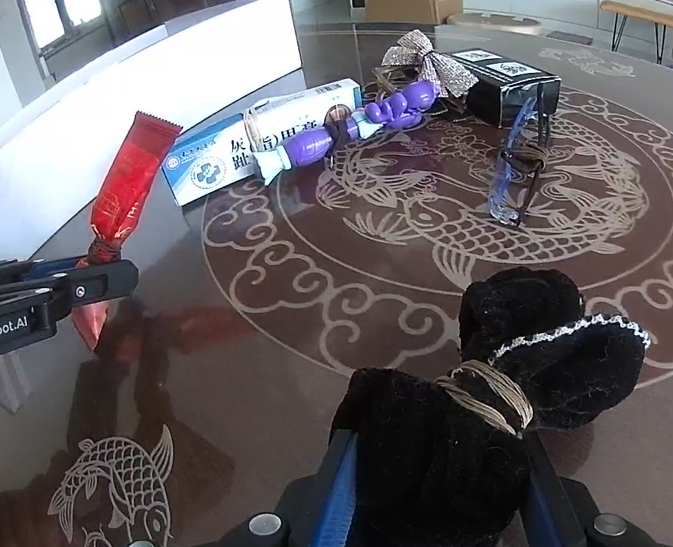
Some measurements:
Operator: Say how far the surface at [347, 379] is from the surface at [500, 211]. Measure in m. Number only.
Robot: 0.112
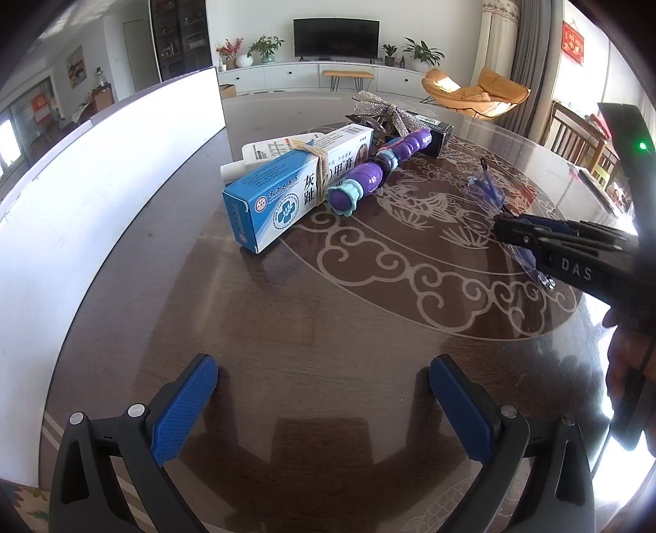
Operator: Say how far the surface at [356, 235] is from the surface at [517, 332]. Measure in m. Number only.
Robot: 0.123
